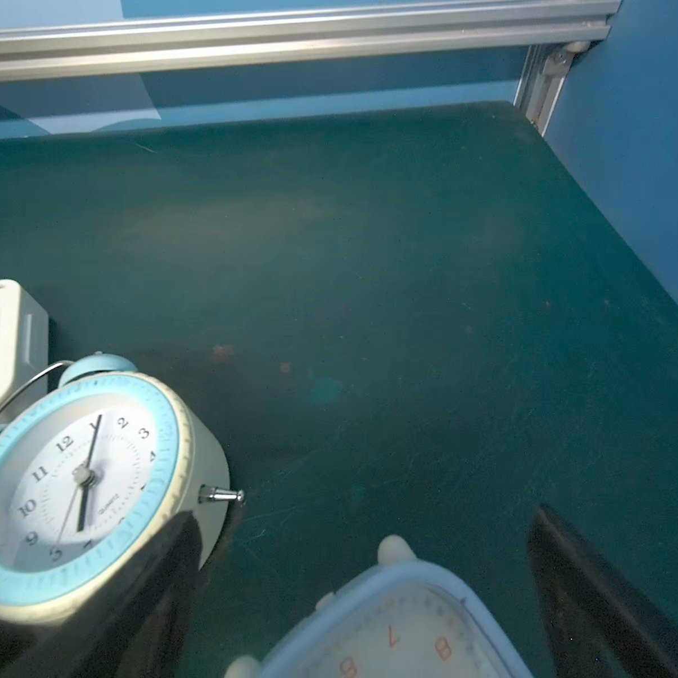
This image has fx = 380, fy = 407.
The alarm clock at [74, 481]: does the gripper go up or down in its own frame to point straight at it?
down
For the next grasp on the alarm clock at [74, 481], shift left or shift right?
left
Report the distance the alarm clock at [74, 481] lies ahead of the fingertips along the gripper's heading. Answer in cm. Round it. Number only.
5
